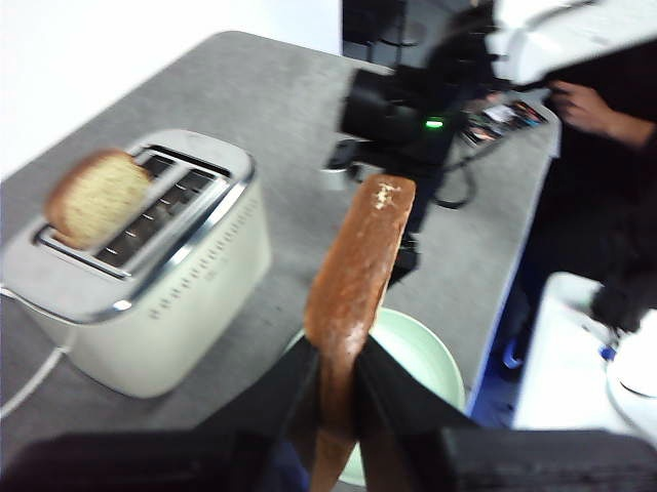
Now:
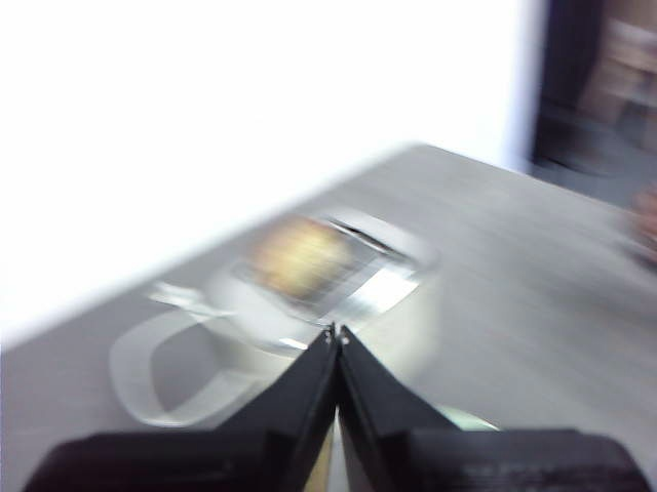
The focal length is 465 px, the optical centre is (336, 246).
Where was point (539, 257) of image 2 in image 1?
hidden
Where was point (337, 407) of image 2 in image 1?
on the gripper
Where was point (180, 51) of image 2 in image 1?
out of view
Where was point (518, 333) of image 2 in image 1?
hidden
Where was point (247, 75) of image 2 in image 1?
out of view
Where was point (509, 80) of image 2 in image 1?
out of view
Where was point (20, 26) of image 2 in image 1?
out of view
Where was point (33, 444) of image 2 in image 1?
out of view
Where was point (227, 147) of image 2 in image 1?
out of view
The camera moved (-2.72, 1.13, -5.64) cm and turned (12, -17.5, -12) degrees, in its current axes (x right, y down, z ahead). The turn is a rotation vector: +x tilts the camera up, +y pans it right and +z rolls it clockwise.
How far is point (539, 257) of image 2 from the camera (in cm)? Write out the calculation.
In image 1: hidden, so can't triangulate
Depth by eye ≈ 82.8 cm
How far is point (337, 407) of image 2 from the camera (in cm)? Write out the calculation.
In image 1: it moves with the camera, so can't triangulate
Depth by eye ≈ 12.2 cm
